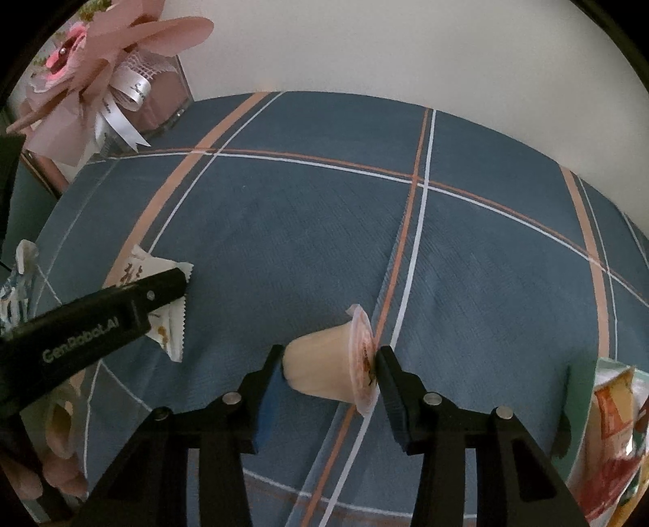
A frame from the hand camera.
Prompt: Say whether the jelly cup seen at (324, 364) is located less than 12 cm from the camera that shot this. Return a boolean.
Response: true

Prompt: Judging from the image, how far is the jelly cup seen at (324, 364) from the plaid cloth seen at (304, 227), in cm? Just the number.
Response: 10.1

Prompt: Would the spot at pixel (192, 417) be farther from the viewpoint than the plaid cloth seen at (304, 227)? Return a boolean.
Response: false

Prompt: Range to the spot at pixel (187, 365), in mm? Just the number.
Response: 132

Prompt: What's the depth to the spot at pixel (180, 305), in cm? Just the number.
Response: 14.5

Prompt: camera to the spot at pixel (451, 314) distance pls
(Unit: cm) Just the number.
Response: 13.6

